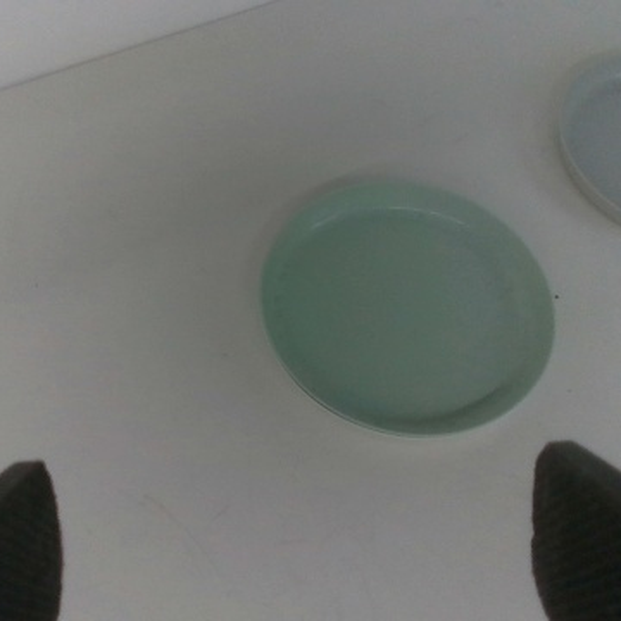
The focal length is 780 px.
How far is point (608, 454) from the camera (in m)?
0.470
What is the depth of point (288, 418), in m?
0.473
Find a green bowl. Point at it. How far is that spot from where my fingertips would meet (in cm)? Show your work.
Where the fingertips would meet: at (309, 502), depth: about 11.9 cm
Green bowl: at (409, 306), depth: about 52.2 cm
Forward = object depth - fingertip depth = 52.2 - 11.9 = 40.3 cm
Right of the fingertips: about 8.0 cm
Down from the fingertips: about -3.4 cm
Total distance = sqrt(forward^2 + right^2 + down^2) = sqrt(40.3^2 + 8.0^2 + (-3.4)^2) = 41.2 cm
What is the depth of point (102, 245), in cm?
54.0
